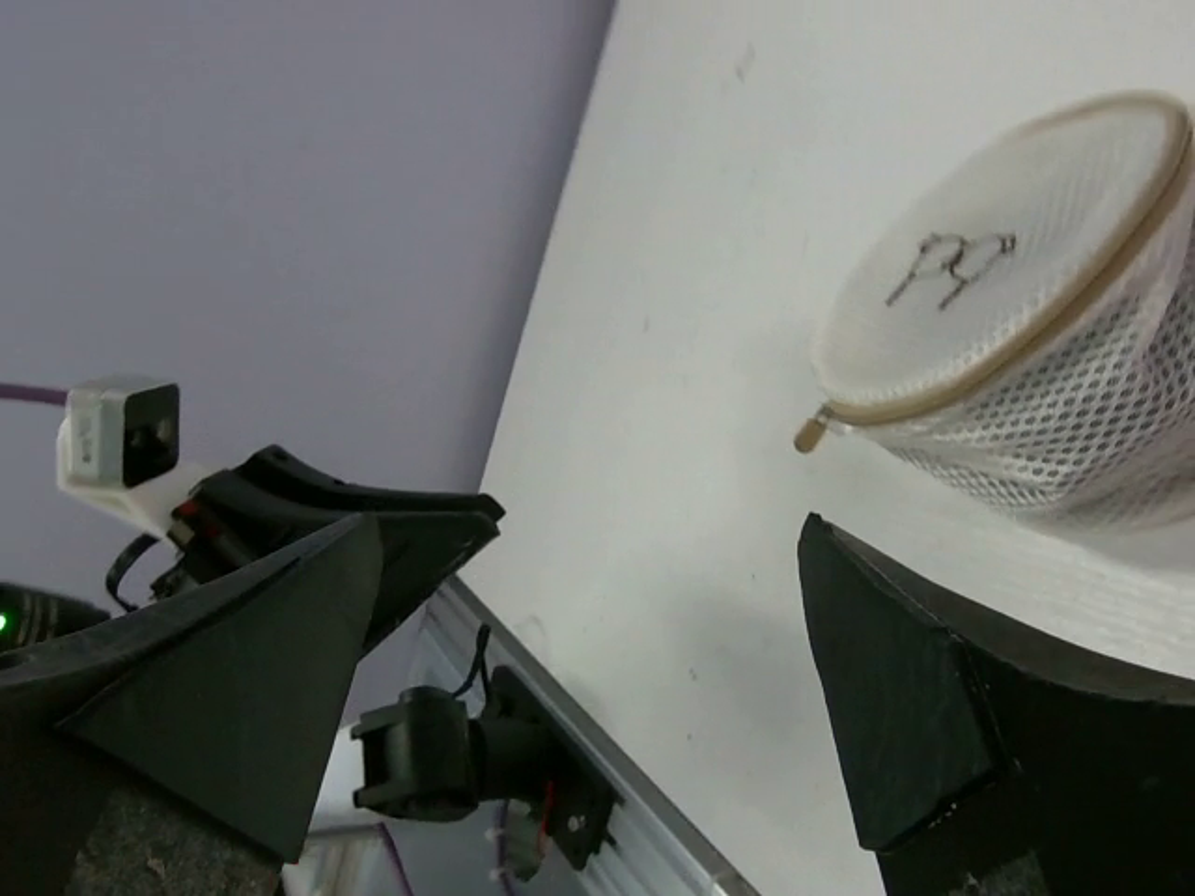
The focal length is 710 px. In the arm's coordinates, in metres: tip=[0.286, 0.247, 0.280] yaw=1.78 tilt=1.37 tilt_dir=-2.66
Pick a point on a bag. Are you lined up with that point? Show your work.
Bag: pixel (1005, 344)
Going straight down, the gripper lands at: (1127, 649)
Error right in the picture ≈ 0.031 m, after correcting for the viewing angle (in raw pixels, the point is left of the landing spot)
Error up in the picture ≈ 0.084 m
Picture right, in the arm's axes = (cos(yaw), sin(yaw)) = (cos(1.78), sin(1.78)) = (-0.208, 0.978)
Picture up, in the arm's axes = (-sin(yaw), cos(yaw)) = (-0.978, -0.208)
Move = error right × picture right + error up × picture up = 0.031 × (-0.208, 0.978) + 0.084 × (-0.978, -0.208) = (-0.089, 0.013) m
Target = tip + move = (0.286, 0.247) + (-0.089, 0.013) = (0.197, 0.260) m
Distance to move = √((-0.089)² + 0.013²) = 0.090 m
Lined up (within 0.02 m)? 0.090 ≥ 0.02, so no
